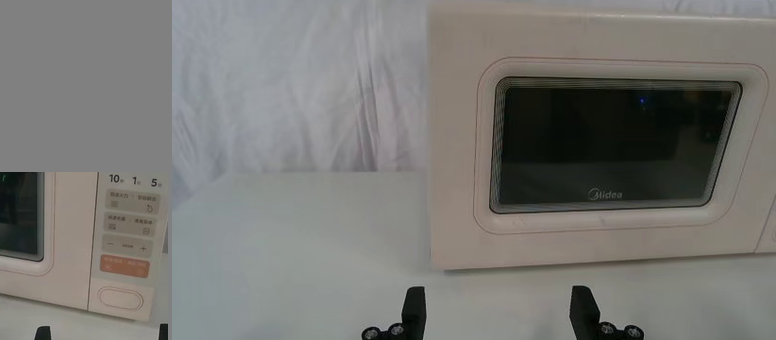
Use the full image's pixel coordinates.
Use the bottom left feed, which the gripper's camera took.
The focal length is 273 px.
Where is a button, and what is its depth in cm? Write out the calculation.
Pixel: (122, 297)
Edges: (97, 295), (142, 302)
Apparent size = sqrt((142 - 97)^2 + (302 - 295)^2) = 46 px
Actual size: about 5.8 cm
Distance = focal length * actual size / apparent size = 273 * 5.8 / 46 = 34.4 cm
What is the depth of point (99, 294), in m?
0.350
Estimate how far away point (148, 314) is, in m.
0.348
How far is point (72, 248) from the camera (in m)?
0.335
